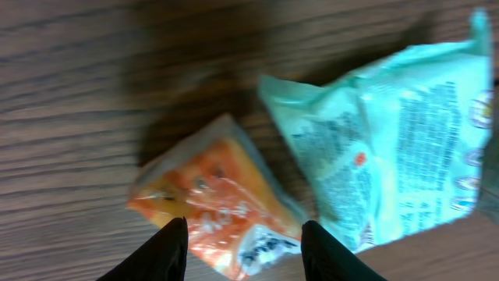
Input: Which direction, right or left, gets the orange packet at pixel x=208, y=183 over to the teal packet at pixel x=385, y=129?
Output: right
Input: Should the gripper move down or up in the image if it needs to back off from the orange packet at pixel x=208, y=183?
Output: down
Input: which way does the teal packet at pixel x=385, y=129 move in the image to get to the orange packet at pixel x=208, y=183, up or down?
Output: down
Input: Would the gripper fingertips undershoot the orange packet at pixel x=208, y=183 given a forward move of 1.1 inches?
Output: no
